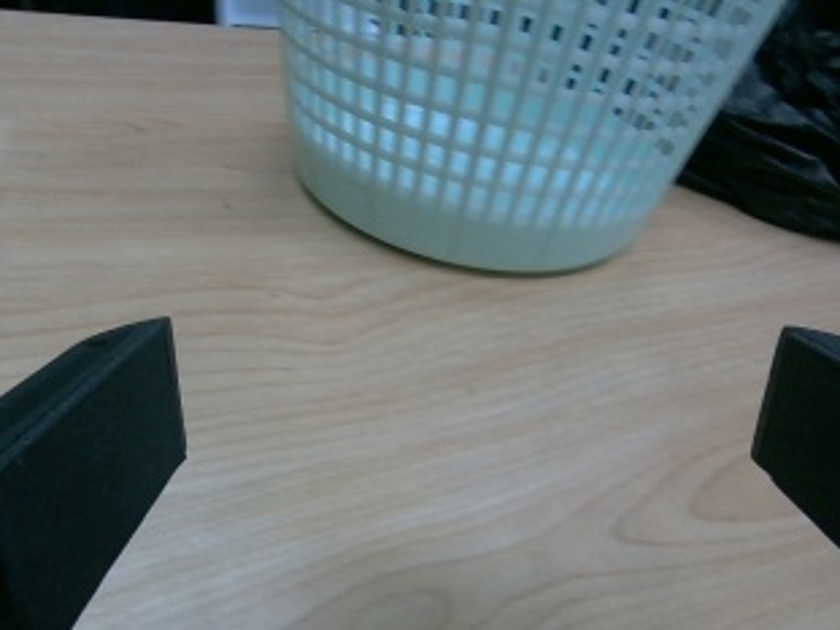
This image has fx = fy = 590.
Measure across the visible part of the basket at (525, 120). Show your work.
True size ≈ 17.0 cm
Opposite edges: (295, 135), (703, 135)
Size in pixels = 703 - 295 = 408 px
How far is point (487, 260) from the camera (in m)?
0.24
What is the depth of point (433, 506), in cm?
16.1
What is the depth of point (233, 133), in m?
0.32
